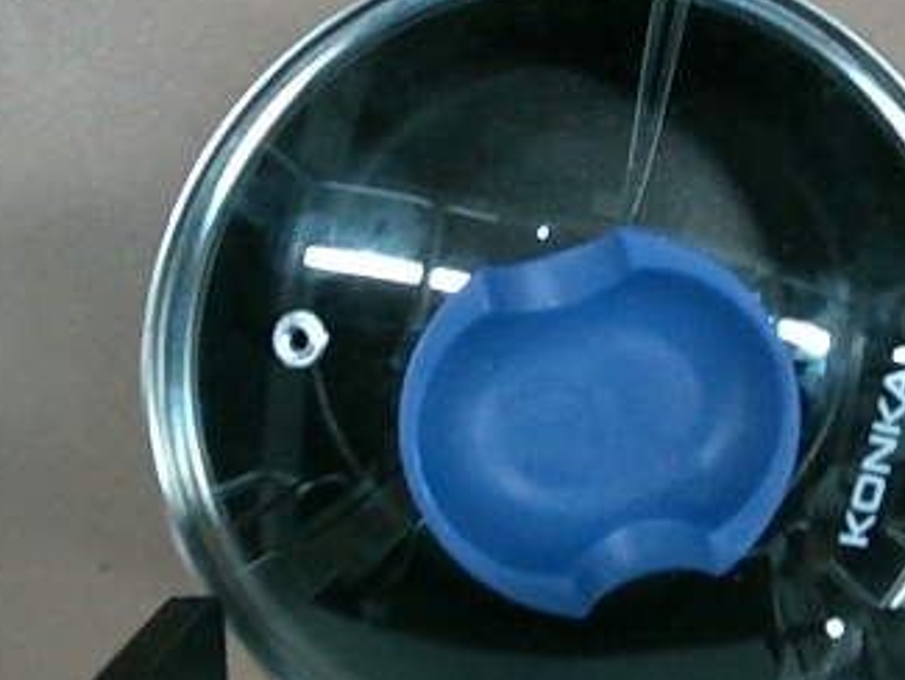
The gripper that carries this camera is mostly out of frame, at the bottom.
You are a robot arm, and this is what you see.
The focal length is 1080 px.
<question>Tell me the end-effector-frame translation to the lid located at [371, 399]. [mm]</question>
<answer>42 millimeters left, then 26 millimeters up, then 72 millimeters forward.</answer>
